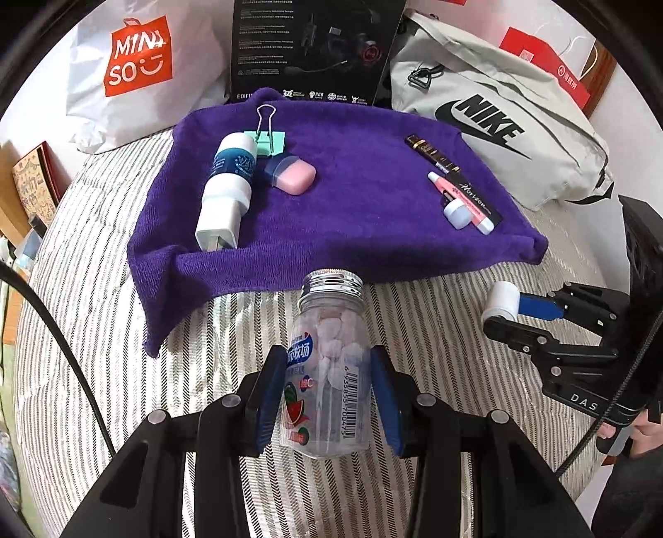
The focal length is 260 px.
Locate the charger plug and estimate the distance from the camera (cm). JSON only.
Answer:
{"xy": [222, 222], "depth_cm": 14.7}

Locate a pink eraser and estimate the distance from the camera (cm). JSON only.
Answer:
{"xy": [292, 174], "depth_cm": 19.0}

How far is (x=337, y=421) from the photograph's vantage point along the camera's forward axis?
0.082 meters

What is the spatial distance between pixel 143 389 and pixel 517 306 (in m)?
0.268

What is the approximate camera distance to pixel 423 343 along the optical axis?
0.165 m

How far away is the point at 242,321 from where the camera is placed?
153 mm

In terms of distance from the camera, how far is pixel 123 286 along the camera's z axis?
147mm

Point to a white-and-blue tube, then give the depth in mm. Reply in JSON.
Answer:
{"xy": [232, 166], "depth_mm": 160}

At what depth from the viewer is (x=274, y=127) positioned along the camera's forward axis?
0.241 m

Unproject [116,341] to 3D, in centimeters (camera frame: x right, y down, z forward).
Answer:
(-14.7, 3.8, 12.9)

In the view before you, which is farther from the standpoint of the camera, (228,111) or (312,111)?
(312,111)

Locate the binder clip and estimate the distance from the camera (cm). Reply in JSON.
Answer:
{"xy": [267, 139], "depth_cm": 21.2}

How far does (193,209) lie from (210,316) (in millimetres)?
88

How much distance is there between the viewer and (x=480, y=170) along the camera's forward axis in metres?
0.241

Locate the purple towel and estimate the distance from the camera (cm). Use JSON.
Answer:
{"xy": [365, 195], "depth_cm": 21.4}

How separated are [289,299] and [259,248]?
44mm

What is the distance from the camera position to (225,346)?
14.4 centimetres

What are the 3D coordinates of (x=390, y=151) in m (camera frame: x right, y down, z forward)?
(0.073, -0.159, 0.260)

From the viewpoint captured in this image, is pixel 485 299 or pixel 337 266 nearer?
pixel 337 266

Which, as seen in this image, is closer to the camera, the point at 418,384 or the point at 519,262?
the point at 418,384

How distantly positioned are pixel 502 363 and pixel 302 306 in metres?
0.171

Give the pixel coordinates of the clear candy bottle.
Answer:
(327, 364)

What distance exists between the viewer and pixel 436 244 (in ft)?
0.519
